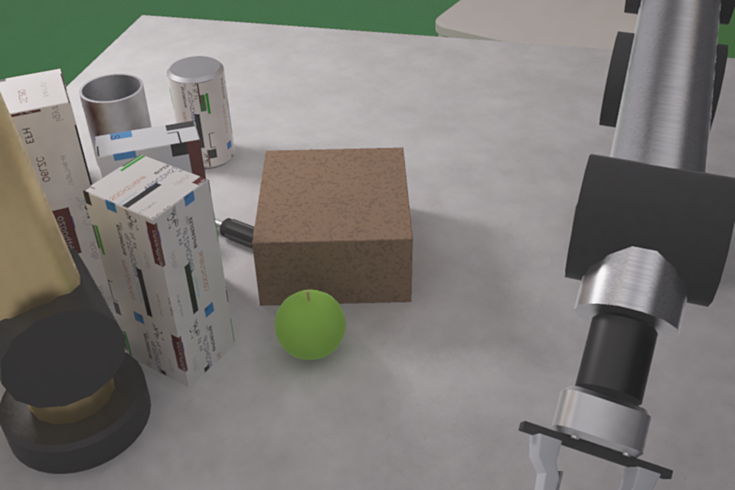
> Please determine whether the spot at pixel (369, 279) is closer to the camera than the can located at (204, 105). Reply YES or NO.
YES.
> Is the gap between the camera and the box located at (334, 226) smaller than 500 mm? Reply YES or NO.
NO.
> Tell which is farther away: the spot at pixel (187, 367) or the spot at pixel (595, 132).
The spot at pixel (595, 132).
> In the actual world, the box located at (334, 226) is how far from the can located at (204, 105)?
274 mm.
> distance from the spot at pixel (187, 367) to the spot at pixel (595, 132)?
624 mm.
